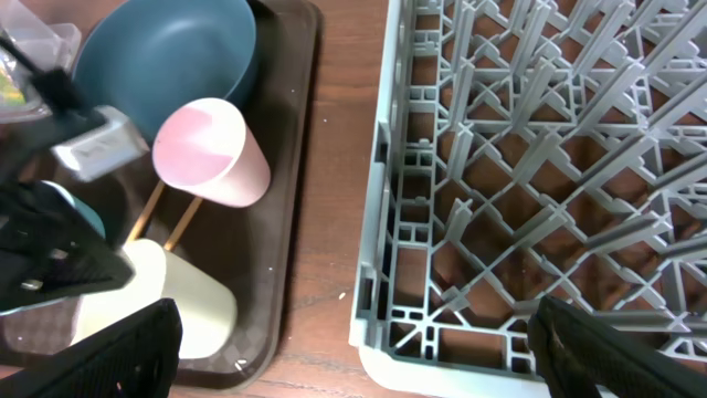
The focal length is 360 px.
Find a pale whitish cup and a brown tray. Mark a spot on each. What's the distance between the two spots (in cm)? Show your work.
Pale whitish cup: at (210, 160), depth ≈ 30.9 cm
Brown tray: at (234, 243), depth ≈ 33.2 cm
Gap across the image ≈ 7.6 cm
Depth gap = 33.2 - 30.9 = 2.3 cm
Total distance = √(gap across the image² + depth gap²) = √(7.6² + 2.3²) = 7.9 cm
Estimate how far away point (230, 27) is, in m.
0.40
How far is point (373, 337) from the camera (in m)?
0.21
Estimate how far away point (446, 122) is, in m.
0.32
